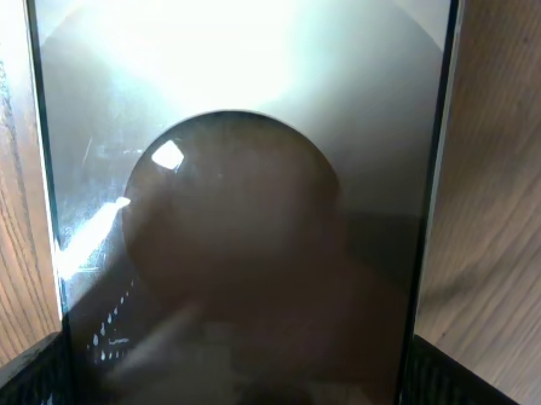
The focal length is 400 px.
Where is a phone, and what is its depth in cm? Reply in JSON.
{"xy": [243, 115], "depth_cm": 7.1}
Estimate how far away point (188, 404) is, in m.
0.091
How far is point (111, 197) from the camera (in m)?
0.077
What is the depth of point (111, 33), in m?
0.067
